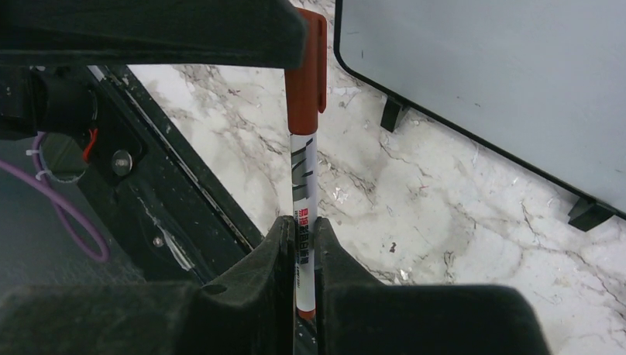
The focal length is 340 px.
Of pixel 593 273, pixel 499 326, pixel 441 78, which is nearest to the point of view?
pixel 499 326

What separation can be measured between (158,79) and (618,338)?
48.3cm

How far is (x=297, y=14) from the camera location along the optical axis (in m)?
0.09

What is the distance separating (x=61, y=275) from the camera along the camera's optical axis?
1.414 feet

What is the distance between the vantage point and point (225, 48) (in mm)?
86

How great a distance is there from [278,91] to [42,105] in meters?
0.24

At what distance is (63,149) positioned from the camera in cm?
42.7

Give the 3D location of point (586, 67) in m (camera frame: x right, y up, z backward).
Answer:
(0.139, 0.056, -0.167)

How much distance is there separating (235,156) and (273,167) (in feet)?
0.15

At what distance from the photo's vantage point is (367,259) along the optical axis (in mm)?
307

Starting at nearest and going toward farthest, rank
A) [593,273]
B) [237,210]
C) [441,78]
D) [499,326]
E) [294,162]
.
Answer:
[499,326]
[294,162]
[441,78]
[593,273]
[237,210]

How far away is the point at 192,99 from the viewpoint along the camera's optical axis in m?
0.36

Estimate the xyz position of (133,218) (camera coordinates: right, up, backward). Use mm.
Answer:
(-209, -48, -392)

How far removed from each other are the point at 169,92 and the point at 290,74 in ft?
1.01

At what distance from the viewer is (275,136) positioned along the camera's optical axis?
33.3cm

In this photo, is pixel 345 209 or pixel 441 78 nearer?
pixel 441 78

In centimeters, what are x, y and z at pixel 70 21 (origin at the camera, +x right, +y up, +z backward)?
(-5.3, 3.4, -7.4)

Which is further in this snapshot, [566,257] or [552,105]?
[566,257]

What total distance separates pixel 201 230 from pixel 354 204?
17.2 cm

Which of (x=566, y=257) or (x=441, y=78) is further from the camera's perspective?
(x=566, y=257)

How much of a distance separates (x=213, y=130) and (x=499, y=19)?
10.78 inches

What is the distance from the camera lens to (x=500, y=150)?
0.800 ft

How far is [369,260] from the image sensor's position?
1.005 feet
